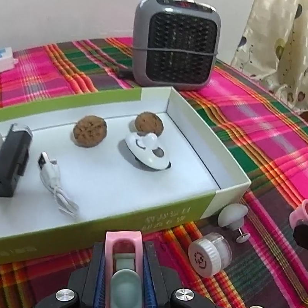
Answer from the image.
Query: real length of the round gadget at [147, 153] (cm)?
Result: 4.2 centimetres
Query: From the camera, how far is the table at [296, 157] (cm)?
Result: 24.9 centimetres
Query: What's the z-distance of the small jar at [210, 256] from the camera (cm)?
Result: 13.5 centimetres
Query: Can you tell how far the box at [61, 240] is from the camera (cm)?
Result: 14.0 centimetres
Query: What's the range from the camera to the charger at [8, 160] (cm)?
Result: 17.2 centimetres
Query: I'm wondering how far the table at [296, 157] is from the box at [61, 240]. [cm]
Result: 29.4 centimetres
